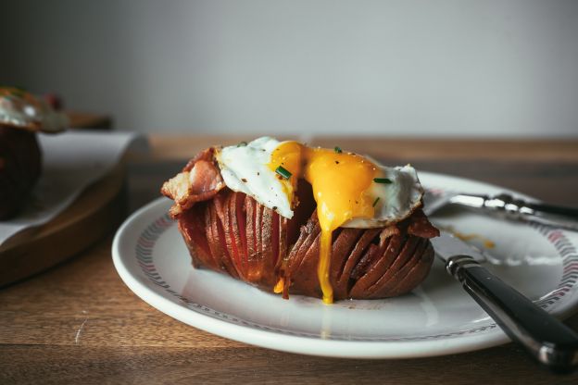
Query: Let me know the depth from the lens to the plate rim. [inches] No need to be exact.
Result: 16 inches
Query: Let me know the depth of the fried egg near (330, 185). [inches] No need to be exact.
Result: 18 inches
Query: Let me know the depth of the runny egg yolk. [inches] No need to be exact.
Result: 18 inches
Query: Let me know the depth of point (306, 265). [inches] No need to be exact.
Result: 18 inches
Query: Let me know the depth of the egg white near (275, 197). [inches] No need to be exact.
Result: 18 inches
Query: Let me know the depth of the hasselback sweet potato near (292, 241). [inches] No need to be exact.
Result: 18 inches
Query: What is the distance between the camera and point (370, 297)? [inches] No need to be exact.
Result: 18 inches
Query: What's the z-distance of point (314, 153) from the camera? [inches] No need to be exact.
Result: 19 inches
